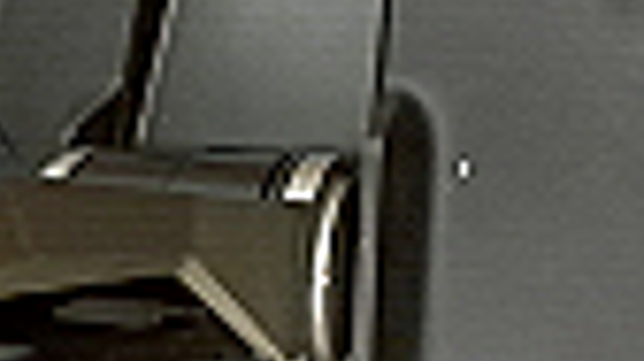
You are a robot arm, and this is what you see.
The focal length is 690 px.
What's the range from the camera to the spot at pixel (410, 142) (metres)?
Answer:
Around 0.417 m.
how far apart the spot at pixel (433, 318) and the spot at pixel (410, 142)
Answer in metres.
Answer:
Around 0.103 m.
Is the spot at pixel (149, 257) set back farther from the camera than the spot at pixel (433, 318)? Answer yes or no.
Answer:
No.
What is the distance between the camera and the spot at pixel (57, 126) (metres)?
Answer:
Around 0.497 m.
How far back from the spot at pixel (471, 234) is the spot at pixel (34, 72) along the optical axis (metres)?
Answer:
Around 0.113 m.
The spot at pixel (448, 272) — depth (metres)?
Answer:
Around 0.398 m.
